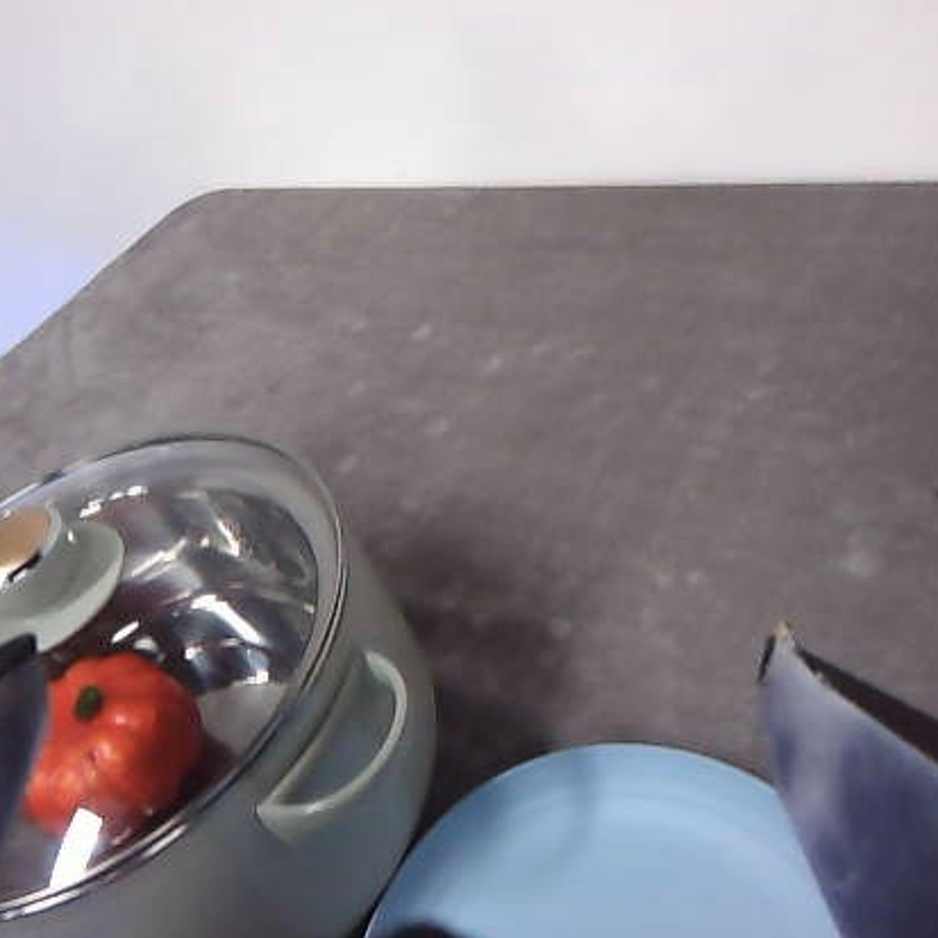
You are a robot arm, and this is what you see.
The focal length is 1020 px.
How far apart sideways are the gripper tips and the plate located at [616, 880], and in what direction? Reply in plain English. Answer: The horizontal offset in the image from the tool tip to the plate located at [616, 880] is 8.4 cm right.
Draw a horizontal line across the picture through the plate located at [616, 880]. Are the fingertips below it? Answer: No.
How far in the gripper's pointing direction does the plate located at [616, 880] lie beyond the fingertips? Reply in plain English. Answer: Only counting the approach direction, the plate located at [616, 880] is forward of the fingertip plane by 20.7 cm.
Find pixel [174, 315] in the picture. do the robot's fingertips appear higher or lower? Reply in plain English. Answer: In the picture, the robot's fingertips appear lower than pixel [174, 315].
